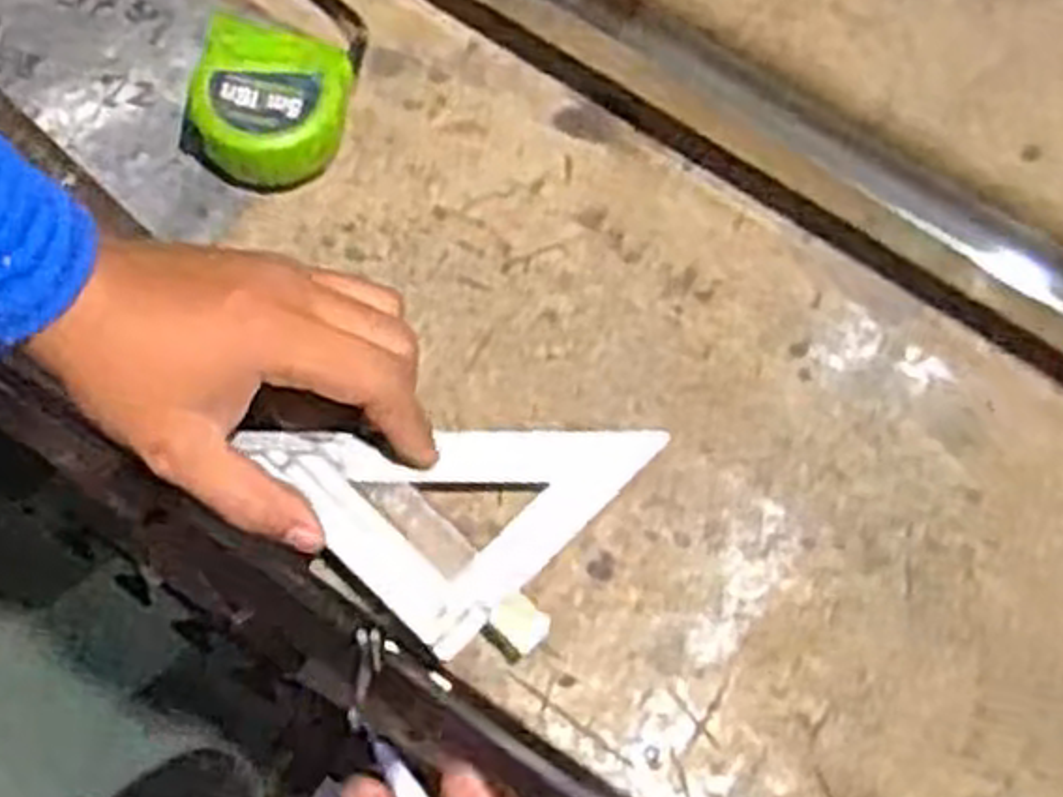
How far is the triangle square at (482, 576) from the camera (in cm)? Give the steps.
Edge pixels: (241, 444), (667, 444)
Physical size ≈ 16.9 cm
Size in pixels = 667 − 241 = 426 px
Focal length ≈ 1360 px
Distance = focal length × physical size ÷ size in pixels = 1360 × 16.9 ÷ 426 = 54.0 cm
